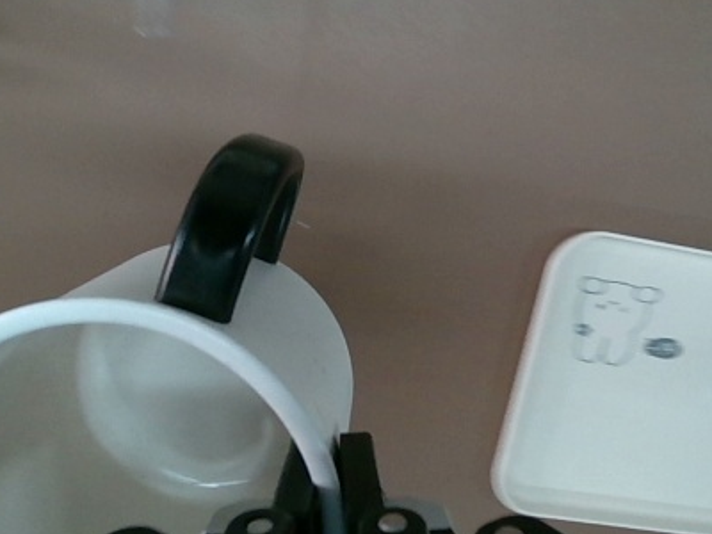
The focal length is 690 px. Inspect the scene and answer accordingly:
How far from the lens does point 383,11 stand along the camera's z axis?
0.42 m

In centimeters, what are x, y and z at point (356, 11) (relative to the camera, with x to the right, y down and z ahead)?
(0.1, -15.9, 41.7)

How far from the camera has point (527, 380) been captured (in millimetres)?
495

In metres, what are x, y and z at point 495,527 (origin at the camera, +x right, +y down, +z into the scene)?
(0.023, 0.042, 0.116)

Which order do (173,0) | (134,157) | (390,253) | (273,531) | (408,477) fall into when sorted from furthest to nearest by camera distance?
(408,477) → (390,253) → (134,157) → (173,0) → (273,531)

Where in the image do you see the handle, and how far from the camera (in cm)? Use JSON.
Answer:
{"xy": [230, 230], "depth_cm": 13.5}

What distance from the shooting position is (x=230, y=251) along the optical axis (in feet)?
0.44

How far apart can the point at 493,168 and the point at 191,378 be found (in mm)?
300

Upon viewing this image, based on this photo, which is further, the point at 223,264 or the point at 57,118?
the point at 57,118

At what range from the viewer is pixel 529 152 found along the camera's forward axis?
449 mm

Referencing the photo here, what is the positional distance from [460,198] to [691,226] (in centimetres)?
16.6

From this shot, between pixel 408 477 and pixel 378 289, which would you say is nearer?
pixel 378 289

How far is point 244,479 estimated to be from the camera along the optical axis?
0.732 feet

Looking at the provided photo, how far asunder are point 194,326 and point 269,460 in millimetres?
106

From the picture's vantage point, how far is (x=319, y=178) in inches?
17.62

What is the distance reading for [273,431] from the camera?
223mm

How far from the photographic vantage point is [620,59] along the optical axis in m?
0.43

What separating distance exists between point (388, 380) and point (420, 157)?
15.8 cm
